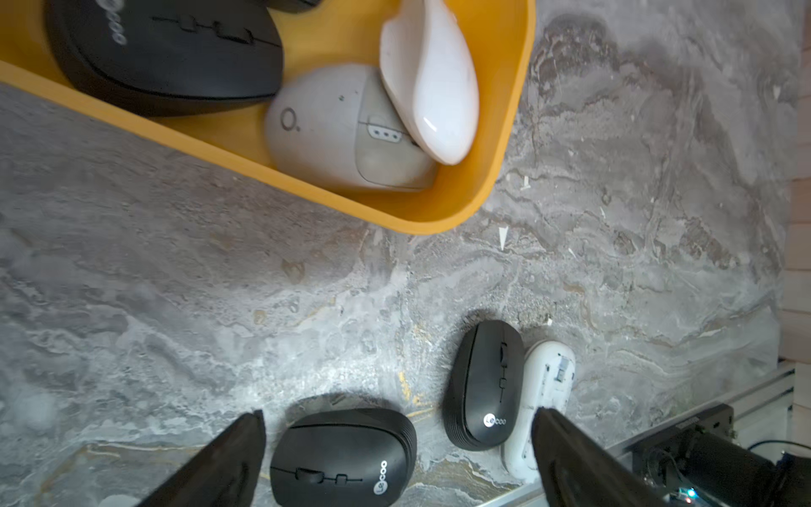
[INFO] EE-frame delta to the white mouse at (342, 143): 0.029 metres left, then 0.071 metres up, then 0.097 metres forward
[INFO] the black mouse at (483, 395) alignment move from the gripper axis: 0.064 metres right, then 0.093 metres down
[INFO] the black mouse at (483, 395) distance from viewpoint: 0.213 metres
